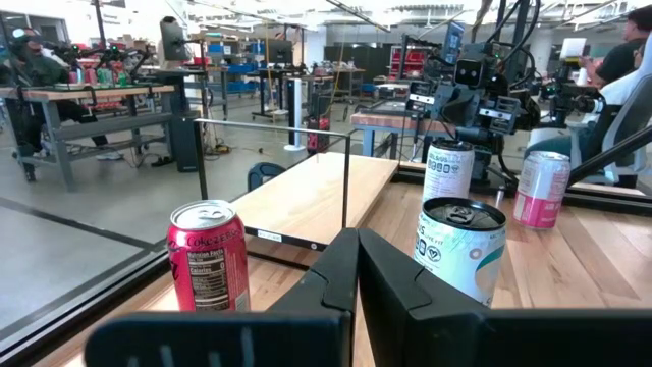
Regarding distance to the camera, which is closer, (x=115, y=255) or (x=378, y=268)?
(x=378, y=268)

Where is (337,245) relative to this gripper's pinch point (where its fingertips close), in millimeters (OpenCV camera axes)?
(-8, -3, -20)

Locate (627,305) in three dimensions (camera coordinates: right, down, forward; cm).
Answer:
(34.2, 13.6, 37.5)

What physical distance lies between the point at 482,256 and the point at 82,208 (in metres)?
3.117

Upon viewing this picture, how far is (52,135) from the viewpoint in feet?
8.890

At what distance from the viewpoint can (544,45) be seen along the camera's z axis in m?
3.928

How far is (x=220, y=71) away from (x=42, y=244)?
296.8 centimetres

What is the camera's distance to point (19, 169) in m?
3.319

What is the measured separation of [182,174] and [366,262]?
11.905ft

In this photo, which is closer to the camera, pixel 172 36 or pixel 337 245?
pixel 337 245

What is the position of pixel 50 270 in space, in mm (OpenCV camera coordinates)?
(-1538, 466, 1808)

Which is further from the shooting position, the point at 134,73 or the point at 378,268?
the point at 134,73

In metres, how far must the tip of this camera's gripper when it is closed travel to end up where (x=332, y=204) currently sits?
0.405

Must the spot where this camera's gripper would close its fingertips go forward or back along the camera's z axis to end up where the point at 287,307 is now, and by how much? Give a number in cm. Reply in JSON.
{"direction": "back", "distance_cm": 5.2}

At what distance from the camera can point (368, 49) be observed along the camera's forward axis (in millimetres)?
4239

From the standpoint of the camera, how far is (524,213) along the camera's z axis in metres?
0.560

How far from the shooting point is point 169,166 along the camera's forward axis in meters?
3.625

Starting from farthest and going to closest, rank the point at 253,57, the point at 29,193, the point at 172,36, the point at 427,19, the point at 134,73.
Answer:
the point at 253,57 > the point at 427,19 > the point at 172,36 > the point at 134,73 > the point at 29,193

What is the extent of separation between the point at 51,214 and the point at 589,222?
10.377 ft

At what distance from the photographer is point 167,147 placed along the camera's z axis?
3717mm

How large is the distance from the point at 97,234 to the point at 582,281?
2578mm

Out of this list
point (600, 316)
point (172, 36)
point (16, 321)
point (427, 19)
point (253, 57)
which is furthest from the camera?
point (253, 57)

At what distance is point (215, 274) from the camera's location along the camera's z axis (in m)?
0.272

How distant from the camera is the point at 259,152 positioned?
12.743ft

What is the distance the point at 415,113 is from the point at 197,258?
0.497 meters

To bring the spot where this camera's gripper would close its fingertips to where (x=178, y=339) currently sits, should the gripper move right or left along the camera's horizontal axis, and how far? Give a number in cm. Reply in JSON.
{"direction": "left", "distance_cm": 2.6}

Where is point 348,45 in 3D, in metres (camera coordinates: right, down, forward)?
(0.270, -1.838, 4.289)
